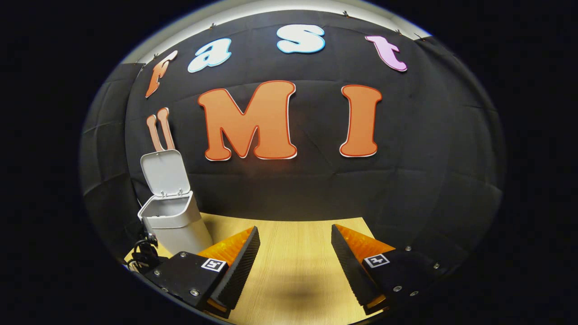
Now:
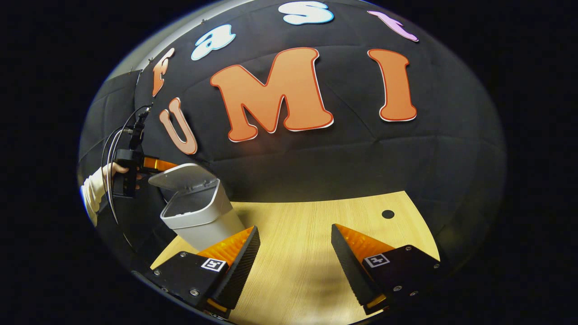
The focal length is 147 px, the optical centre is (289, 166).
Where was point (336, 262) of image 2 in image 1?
[287, 274]
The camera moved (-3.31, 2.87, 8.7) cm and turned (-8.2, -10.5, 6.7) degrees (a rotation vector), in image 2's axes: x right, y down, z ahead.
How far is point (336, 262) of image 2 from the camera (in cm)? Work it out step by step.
In image 1: (287, 274)
Lens distortion: too large to triangulate
Depth by eye ~ 36.7 cm
